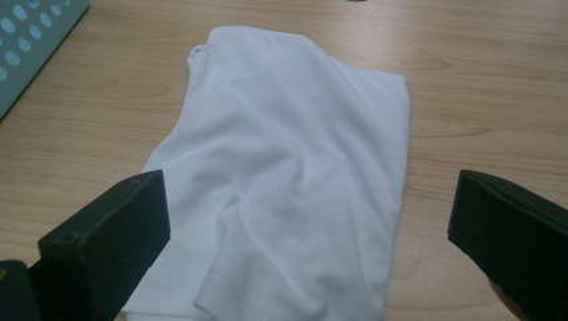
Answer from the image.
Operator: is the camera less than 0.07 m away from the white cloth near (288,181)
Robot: No.
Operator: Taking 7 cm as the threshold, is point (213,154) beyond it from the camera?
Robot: Yes.
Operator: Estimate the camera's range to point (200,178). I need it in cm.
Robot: ~16.4 cm.
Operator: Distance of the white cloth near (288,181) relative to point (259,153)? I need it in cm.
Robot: ~2.4 cm.
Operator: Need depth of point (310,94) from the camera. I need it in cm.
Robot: ~19.2 cm.
